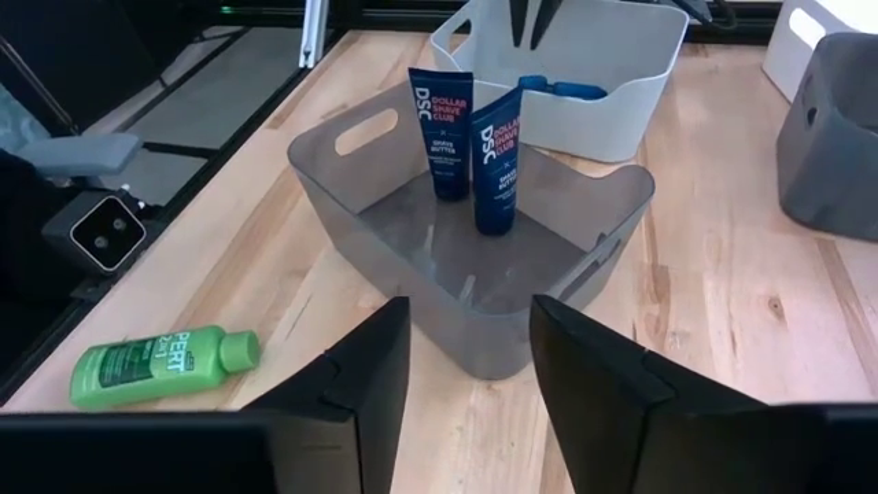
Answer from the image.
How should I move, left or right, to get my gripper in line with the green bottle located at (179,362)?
Easy: left.
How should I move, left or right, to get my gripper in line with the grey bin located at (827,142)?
Easy: right.
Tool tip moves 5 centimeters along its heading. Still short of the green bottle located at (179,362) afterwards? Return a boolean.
true
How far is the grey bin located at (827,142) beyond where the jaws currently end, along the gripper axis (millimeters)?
Approximately 183 millimeters.
